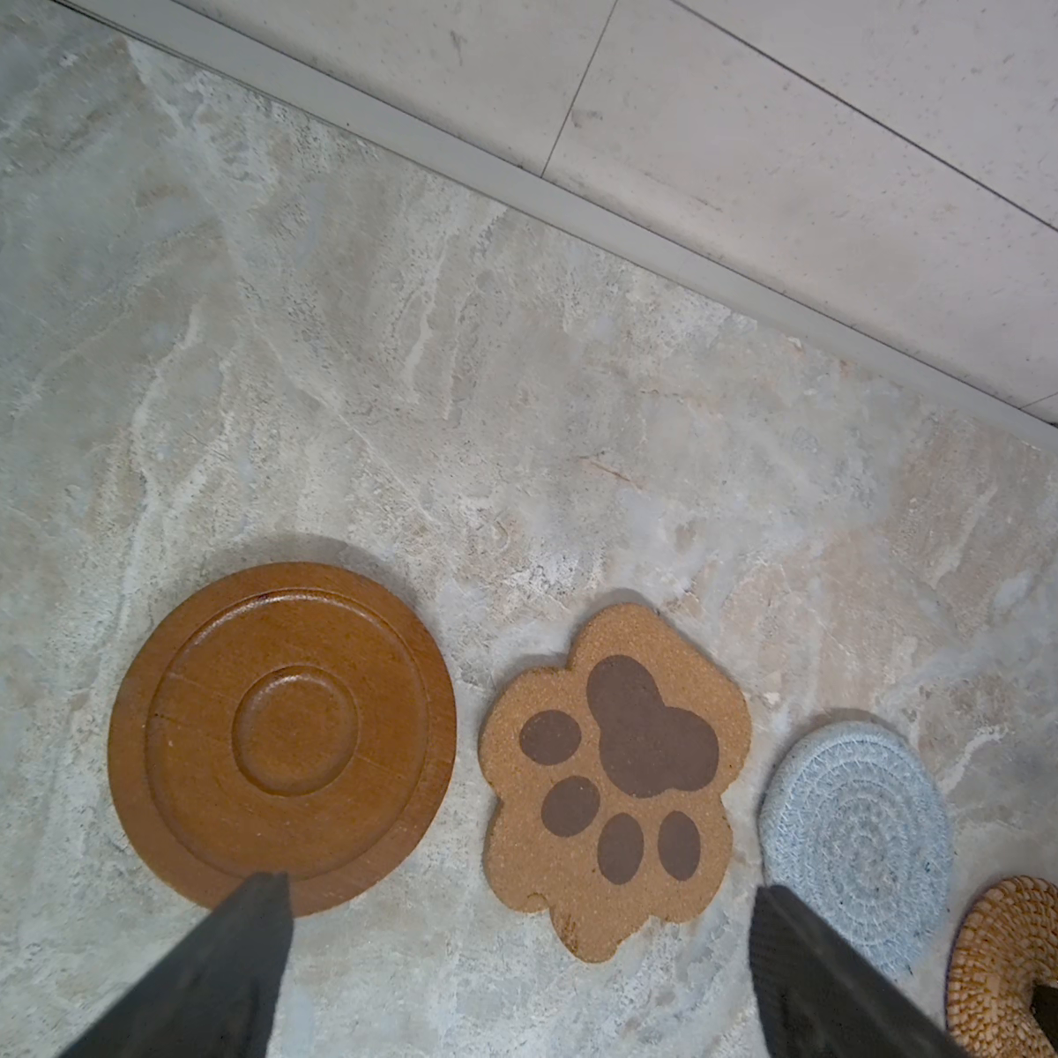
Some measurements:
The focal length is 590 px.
When the tan cork paw-print coaster at column 612, row 740 is moved to the patterned round coaster at column 853, row 821, does it go right or left in the photo?
right
I'm curious, is the tan cork paw-print coaster at column 612, row 740 narrower than 200 millimeters? (Y/N)
Y
If the tan cork paw-print coaster at column 612, row 740 stays put, which way does the brown disc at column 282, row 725 go to reach it, right or left?
right
